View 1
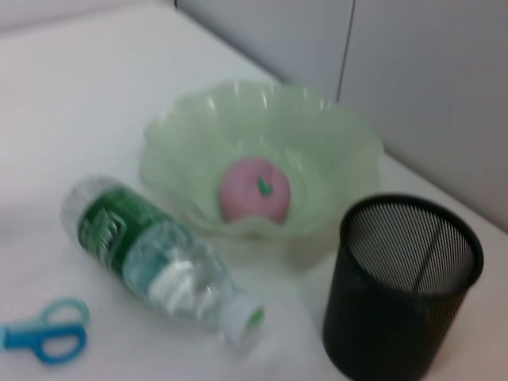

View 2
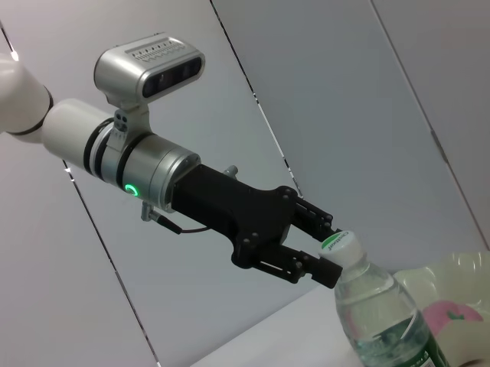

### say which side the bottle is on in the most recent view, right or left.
right

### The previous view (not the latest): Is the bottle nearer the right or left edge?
left

